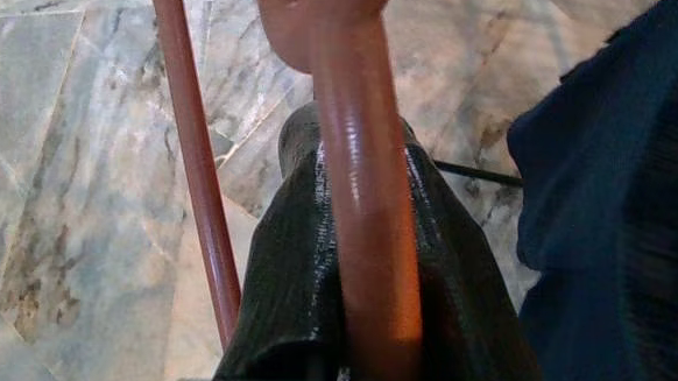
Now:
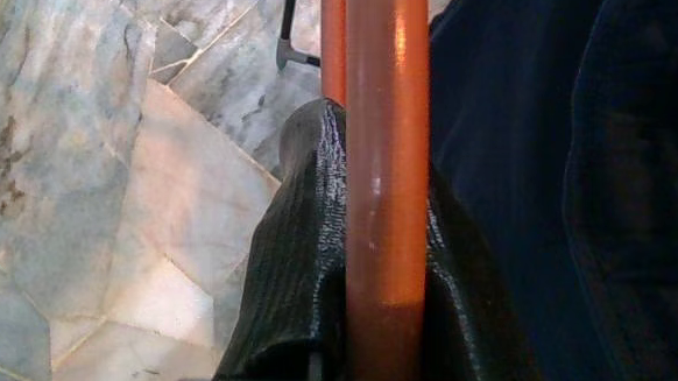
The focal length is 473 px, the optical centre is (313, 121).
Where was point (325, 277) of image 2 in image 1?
on the gripper
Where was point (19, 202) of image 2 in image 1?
[74, 309]
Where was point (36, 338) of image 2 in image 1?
out of view
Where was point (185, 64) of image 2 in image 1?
[223, 160]
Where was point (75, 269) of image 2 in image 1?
[129, 375]
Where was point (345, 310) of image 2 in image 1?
on the gripper
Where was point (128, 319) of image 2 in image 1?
out of view
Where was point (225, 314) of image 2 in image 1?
out of view
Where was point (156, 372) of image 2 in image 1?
out of view
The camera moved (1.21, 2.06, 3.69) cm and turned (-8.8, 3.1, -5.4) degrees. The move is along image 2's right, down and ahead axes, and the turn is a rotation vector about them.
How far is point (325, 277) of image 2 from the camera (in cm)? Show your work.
Same point in image 1: it moves with the camera, so can't triangulate
Depth by eye ≈ 5.7 cm
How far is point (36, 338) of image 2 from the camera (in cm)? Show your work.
Same point in image 1: out of view, so can't triangulate
Depth by eye ≈ 69.6 cm
